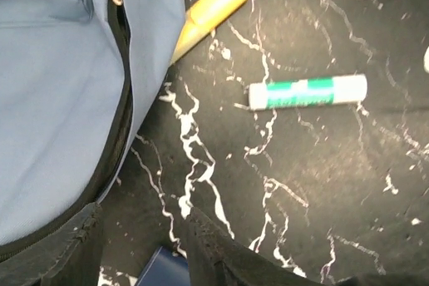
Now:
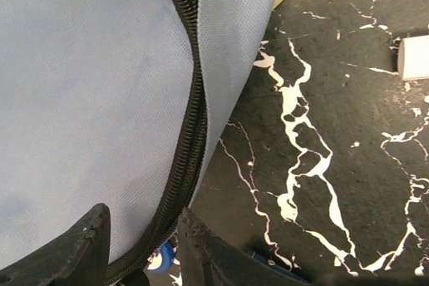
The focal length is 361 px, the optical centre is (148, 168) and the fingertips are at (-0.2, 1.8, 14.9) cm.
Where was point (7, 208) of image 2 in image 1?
out of view
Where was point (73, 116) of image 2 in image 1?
[27, 119]
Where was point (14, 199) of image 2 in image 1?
out of view
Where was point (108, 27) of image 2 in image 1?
[64, 55]
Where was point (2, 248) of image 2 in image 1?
out of view
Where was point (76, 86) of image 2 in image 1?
[32, 96]
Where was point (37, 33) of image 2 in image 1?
[6, 58]
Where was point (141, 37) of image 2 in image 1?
[88, 63]
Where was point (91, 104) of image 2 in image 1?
[44, 109]
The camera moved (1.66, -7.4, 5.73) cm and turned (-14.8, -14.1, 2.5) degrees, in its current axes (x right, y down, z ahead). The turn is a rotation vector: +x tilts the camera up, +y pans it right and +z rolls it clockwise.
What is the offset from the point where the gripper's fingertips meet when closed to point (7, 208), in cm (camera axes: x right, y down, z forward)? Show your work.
Match in image 1: out of view, so can't triangulate
Depth ≈ 22.4 cm
Right of the camera = (x - centre x) * depth / focal length = (7 - 148) * 22.4 / 361 = -8.7 cm
Down from the camera = (y - centre y) * depth / focal length = (208 - 168) * 22.4 / 361 = 2.5 cm
From the fingertips = (right, down, depth) - fingertips = (-8.7, 2.5, 22.4) - (-0.2, 1.8, 14.9) = (-8.5, 0.7, 7.5) cm
Between the fingers? no
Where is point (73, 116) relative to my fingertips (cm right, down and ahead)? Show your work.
Match in image 1: (27, 119)
Lens distortion: small
Corrected for the turn = (27, 119) rotated by (14.8, 14.1, -2.5) degrees = (112, 27)
Shift in y = 27 - 116 = -89 px
Pixels from centre = 27 - 168 = -141 px
Depth = (focal length * move down - pixels from centre * move ahead) / shift = (361 * (-7.4) - (-141) * 5.73) / (-89) = (-2671.4 - (-807.93)) / (-89) = -1863.47 / (-89) = 20.9 cm
Right of the camera = (x - centre x) * depth / focal length = (73 - 148) * 20.9 / 361 = -4.3 cm
Down from the camera = (y - centre y) * depth / focal length = (116 - 168) * 20.9 / 361 = -3.0 cm
From the fingertips = (right, down, depth) - fingertips = (-4.3, -3.0, 20.9) - (-0.2, 1.8, 14.9) = (-4.1, -4.8, 6.0) cm
Between the fingers? no
